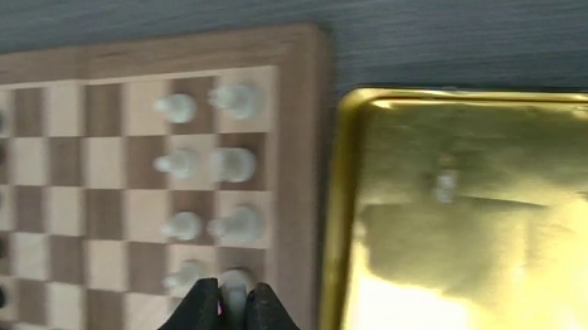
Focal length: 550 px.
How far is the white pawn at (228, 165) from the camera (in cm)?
30.0
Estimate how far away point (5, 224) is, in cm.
36.2
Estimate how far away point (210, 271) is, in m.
0.30
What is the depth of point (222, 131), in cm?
29.4
